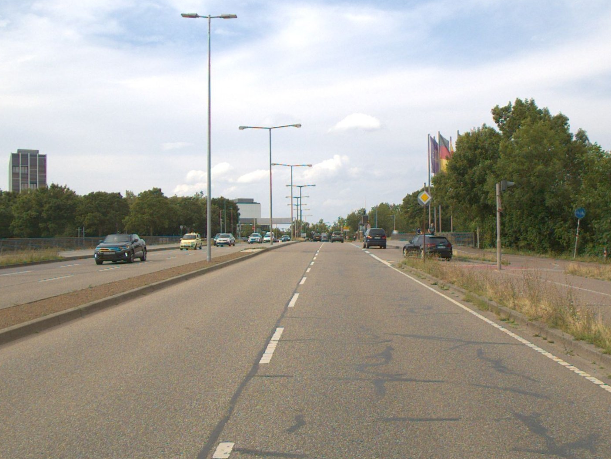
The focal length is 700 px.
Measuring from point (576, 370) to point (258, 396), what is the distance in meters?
3.74

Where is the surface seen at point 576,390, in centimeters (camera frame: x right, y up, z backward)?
(270, -153, -685)

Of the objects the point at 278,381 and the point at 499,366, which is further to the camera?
the point at 499,366

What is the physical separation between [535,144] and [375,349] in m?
36.0

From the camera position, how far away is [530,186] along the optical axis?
43.2 m

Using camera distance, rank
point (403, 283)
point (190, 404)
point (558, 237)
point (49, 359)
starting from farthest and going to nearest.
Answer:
point (558, 237) → point (403, 283) → point (49, 359) → point (190, 404)

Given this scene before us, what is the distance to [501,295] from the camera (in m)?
13.9

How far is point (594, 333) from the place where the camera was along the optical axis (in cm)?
924

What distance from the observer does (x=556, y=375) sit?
758 centimetres

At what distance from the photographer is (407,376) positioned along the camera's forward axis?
7.56 meters

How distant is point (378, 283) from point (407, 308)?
605 cm

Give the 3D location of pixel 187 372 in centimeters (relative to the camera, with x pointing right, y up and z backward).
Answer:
(-129, -150, -780)

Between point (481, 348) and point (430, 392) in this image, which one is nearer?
point (430, 392)

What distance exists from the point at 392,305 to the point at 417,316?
1.92 meters

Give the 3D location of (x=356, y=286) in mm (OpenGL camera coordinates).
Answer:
(1400, -1489, -19134)

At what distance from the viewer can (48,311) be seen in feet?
39.5

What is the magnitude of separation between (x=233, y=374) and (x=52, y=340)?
3.67 meters

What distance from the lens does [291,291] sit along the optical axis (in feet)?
57.6

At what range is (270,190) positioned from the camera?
63.6m

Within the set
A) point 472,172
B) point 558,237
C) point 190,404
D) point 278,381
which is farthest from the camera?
point 472,172

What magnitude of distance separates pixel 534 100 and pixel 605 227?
12688mm

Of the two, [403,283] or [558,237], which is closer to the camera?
[403,283]

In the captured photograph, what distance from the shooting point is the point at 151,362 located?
8390 mm
